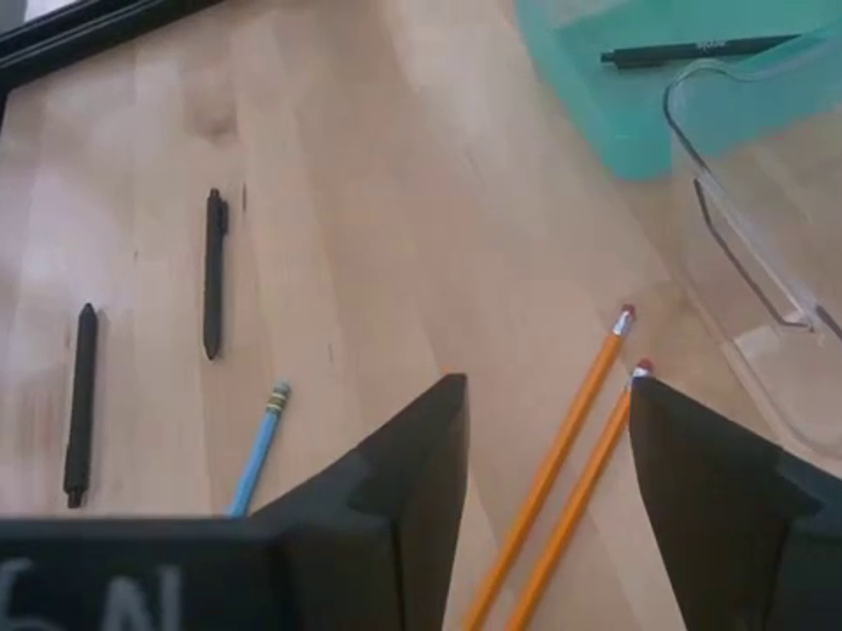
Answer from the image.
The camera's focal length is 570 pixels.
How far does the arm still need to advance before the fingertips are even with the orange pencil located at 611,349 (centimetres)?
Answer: 17.6
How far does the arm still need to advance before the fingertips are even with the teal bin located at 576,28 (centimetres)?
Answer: 38.5
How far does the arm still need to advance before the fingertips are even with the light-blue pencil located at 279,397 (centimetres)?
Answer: 19.1
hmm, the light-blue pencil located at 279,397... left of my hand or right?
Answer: left
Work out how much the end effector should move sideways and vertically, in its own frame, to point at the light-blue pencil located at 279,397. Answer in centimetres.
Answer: 13.7 to the left, 10.1 down
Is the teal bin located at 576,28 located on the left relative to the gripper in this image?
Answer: No.
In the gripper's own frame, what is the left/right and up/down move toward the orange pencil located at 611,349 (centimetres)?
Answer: 4.7 to the right, 6.5 down
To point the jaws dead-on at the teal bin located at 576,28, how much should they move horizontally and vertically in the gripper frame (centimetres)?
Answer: 4.6 to the right, 11.0 up
